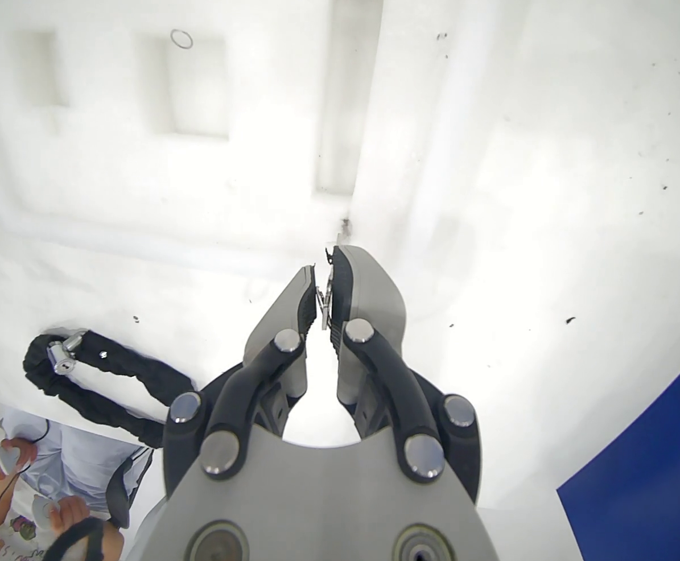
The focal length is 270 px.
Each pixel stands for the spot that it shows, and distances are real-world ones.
Q: Length of the straight line joining the point at <591, 60> and the point at <351, 274>?
A: 7.2 inches
Q: Length of the straight line joining the point at <209, 375> and the point at <115, 397>?
A: 7.1 inches
Q: Length of the straight line joining the point at <77, 62> and the point at <362, 350>?
A: 8.5 inches
Q: What is the distance between the camera and the point at <209, 375>?
A: 12.2 inches
Q: Range to the point at <591, 60>?
A: 5.2 inches
Q: camera to the point at <351, 274> distance pls
A: 4.3 inches
Q: Determine whether the point at <362, 350> is positioned at a distance of less than 2 inches from the camera. True or false?
A: False
